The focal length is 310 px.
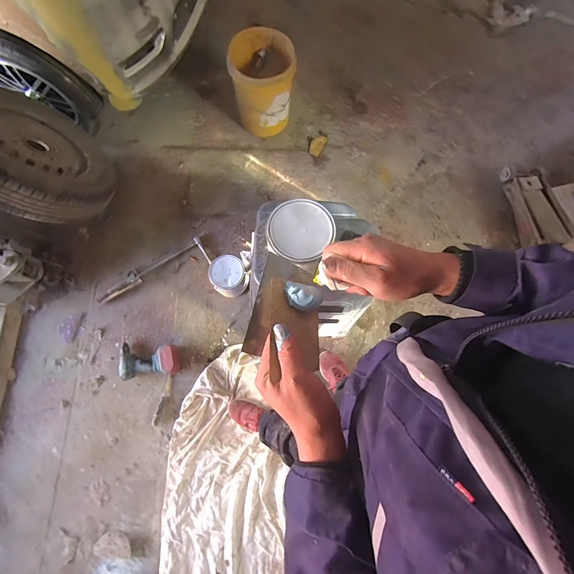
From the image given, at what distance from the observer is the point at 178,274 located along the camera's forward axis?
1.489 meters

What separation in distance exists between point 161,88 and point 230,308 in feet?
4.329

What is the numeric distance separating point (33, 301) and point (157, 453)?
2.975 feet

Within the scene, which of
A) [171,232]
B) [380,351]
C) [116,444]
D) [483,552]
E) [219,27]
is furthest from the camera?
[219,27]

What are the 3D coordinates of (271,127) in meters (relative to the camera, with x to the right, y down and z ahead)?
(-0.084, -0.852, 1.650)

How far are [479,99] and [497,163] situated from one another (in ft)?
1.303

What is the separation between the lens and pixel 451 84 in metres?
1.732

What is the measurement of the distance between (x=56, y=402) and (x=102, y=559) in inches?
25.21

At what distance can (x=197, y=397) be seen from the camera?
1342 millimetres

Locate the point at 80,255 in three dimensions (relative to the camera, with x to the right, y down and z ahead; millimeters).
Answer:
(-1011, -156, 1511)

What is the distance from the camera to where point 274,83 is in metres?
1.417

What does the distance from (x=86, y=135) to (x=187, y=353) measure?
1186 millimetres

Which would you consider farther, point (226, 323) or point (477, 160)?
point (477, 160)

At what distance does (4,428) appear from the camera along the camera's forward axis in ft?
4.272

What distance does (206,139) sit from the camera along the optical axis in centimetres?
169.5

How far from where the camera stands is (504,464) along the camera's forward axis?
0.486 feet

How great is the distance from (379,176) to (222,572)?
188.6 cm

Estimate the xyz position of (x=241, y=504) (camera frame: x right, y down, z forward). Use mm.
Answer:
(-185, 883, 1252)

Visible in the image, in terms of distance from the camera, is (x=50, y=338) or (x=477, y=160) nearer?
(x=50, y=338)

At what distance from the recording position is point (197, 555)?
3.950 feet

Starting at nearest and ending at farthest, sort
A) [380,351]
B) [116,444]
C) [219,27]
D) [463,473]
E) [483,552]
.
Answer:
[483,552], [463,473], [380,351], [116,444], [219,27]

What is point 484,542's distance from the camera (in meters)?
0.150

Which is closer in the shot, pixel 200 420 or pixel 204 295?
pixel 200 420
